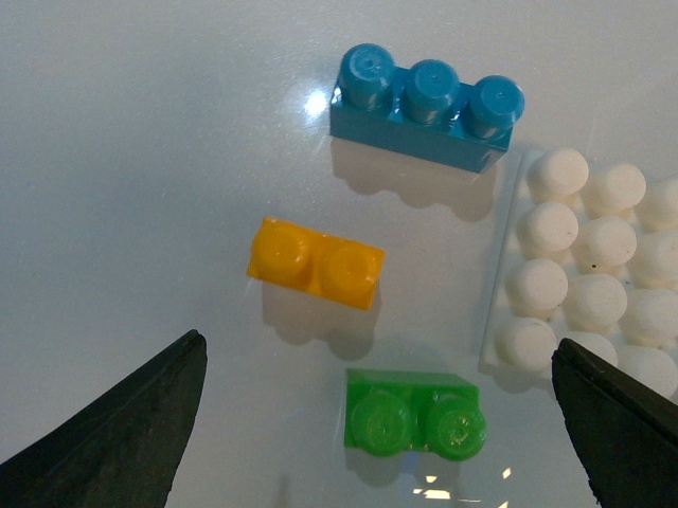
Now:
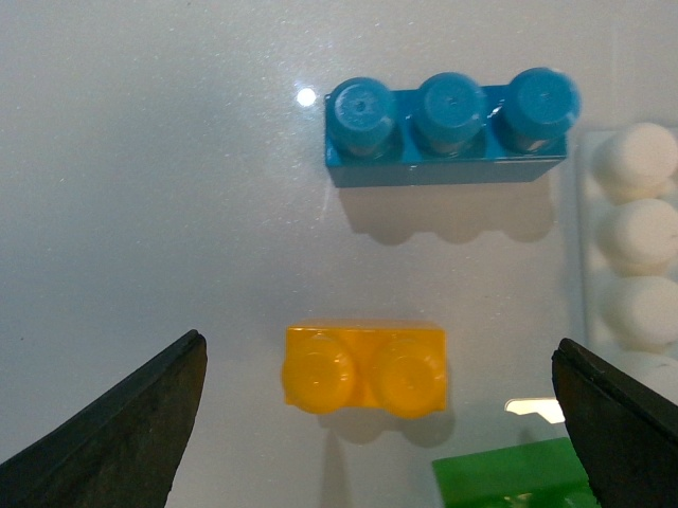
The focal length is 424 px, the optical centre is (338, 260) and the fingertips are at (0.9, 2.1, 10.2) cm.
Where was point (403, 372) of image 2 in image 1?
[345, 259]
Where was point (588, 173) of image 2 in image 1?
[523, 178]
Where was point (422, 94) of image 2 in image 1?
[414, 70]
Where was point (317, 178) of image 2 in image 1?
[318, 123]
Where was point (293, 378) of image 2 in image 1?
[261, 243]
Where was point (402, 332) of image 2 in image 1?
[352, 243]
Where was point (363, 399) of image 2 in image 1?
[309, 284]
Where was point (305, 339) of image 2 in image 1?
[278, 225]
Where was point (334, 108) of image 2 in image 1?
[348, 60]
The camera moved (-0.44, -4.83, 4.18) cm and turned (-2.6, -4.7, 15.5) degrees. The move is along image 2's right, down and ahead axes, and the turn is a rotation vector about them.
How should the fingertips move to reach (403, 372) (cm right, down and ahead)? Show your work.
In image 1: (345, 259)
Lens distortion: small
Without the rotation = (345, 259) rotated by (2.6, 4.7, -15.5) degrees = (376, 233)
Shift in y = 233 - 372 = -139 px
Pixels from centre = 233 - 260 = -27 px
Depth = (focal length * move down - pixels from centre * move ahead) / shift = (424 * (-4.83) - (-27) * 4.18) / (-139) = (-2047.92 - (-112.86)) / (-139) = -1935.06 / (-139) = 13.9 cm
Right of the camera = (x - centre x) * depth / focal length = (403 - 338) * 13.9 / 424 = 2.1 cm
Down from the camera = (y - centre y) * depth / focal length = (372 - 260) * 13.9 / 424 = 3.7 cm
From the fingertips = (right, down, depth) - fingertips = (2.1, 3.7, 13.9) - (0.9, 2.1, 10.2) = (1.2, 1.6, 3.7) cm
Would the fingertips close on that exact spot? no
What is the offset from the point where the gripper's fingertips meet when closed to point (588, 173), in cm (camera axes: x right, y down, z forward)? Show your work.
In image 1: (523, 178)
Lens distortion: small
Without the rotation = (523, 178) rotated by (2.6, 4.7, -15.5) degrees = (535, 101)
Shift in y = 101 - 173 = -72 px
Pixels from centre = 101 - 260 = -159 px
Depth = (focal length * move down - pixels from centre * move ahead) / shift = (424 * (-4.83) - (-159) * 4.18) / (-72) = (-2047.92 - (-664.62)) / (-72) = -1383.3 / (-72) = 19.2 cm
Right of the camera ≈ 11.5 cm
Down from the camera ≈ -4.0 cm
From the fingertips = (right, down, depth) - fingertips = (11.5, -4.0, 19.2) - (0.9, 2.1, 10.2) = (10.6, -6.1, 9.0) cm
Would the fingertips close on that exact spot? no
